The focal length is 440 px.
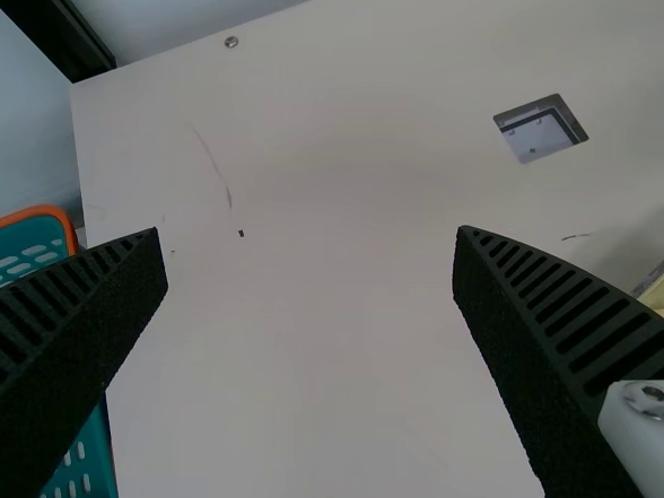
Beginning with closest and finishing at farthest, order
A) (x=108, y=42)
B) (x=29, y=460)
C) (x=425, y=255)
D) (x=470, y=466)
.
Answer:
(x=29, y=460), (x=470, y=466), (x=425, y=255), (x=108, y=42)

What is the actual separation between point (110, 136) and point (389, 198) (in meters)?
0.265

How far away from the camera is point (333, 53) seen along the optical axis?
40.5 centimetres

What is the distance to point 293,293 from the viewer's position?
1.093 ft

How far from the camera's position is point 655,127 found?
34.3 centimetres

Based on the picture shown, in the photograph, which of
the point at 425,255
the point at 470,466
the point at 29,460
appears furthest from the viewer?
the point at 425,255

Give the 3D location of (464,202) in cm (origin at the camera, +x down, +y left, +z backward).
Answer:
(-3.6, -10.3, -34.1)

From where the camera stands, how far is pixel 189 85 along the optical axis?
0.413 meters

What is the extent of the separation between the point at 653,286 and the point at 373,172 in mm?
205

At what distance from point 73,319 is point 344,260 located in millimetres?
256

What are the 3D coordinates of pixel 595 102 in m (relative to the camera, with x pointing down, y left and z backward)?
(-0.122, -0.219, -0.356)

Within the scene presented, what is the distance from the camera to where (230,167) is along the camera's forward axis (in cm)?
37.7

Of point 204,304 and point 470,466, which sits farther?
point 204,304

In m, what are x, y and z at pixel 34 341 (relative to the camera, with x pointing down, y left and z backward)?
(0.017, 0.055, -0.082)

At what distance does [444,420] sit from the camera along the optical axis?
0.956 ft

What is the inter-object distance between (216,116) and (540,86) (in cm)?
28.5

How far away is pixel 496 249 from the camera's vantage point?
0.109m

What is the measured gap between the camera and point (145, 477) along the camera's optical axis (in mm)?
303

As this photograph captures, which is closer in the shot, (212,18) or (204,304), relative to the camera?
(204,304)

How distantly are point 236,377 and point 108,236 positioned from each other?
0.546ft

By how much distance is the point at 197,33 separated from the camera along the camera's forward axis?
0.470m

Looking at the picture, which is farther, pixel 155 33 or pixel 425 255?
pixel 155 33

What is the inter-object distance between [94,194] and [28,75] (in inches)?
7.61
